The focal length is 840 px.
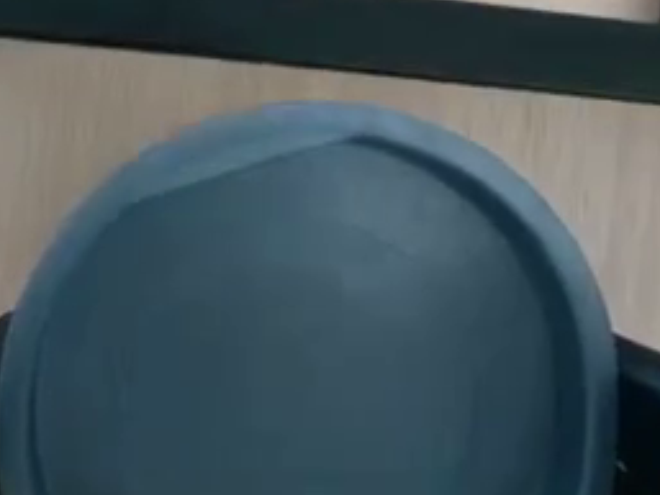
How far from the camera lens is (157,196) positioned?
8.6 centimetres

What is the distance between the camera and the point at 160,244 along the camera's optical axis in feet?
0.284

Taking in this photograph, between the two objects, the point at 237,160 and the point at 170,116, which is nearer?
the point at 237,160

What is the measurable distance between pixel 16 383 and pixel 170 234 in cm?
2.2

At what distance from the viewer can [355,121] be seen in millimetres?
87

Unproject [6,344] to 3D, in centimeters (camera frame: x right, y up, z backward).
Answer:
(-3.3, -1.0, -8.1)

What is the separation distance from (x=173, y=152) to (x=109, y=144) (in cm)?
4.9

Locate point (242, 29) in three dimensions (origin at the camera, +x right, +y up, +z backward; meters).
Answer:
(-0.011, 0.028, -0.104)

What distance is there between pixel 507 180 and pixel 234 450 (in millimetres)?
41

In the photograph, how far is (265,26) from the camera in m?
0.104

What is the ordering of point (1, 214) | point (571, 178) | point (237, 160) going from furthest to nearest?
point (571, 178) > point (1, 214) > point (237, 160)

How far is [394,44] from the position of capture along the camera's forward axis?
10.8cm

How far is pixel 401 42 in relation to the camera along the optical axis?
0.108 m

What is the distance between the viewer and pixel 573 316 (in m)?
0.092

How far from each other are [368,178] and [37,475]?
4.6 centimetres

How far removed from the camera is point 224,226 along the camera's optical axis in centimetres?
8.8

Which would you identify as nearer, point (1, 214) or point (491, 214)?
point (491, 214)
